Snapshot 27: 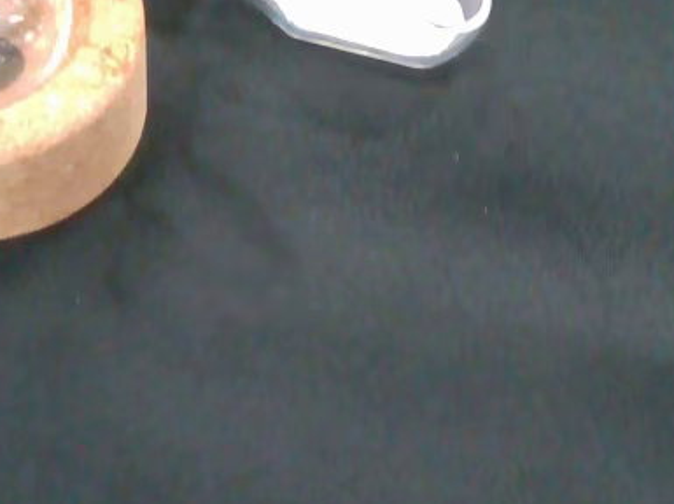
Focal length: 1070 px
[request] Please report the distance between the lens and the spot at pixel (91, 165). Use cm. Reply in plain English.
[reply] The estimated depth of the spot at pixel (91, 165) from the camera is 22.9 centimetres.
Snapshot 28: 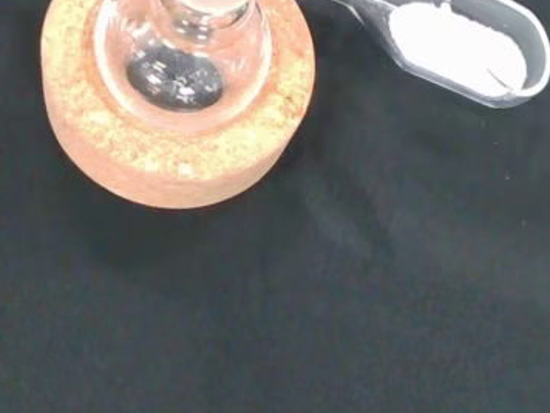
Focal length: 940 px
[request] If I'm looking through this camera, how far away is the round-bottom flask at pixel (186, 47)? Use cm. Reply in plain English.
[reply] The depth of the round-bottom flask at pixel (186, 47) is 24.9 centimetres.
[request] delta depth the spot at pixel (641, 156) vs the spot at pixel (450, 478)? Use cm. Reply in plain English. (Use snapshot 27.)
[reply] The spot at pixel (641, 156) sits deeper in the scene than the spot at pixel (450, 478), by 5.1 centimetres.
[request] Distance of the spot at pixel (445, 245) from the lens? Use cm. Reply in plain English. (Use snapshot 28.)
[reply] Looking through the camera, the spot at pixel (445, 245) is about 30.1 centimetres away.
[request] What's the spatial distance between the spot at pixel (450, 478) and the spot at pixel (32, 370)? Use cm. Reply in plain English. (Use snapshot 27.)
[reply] The distance of the spot at pixel (450, 478) from the spot at pixel (32, 370) is about 8.9 centimetres.
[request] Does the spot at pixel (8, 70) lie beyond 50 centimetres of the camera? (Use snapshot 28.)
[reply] No
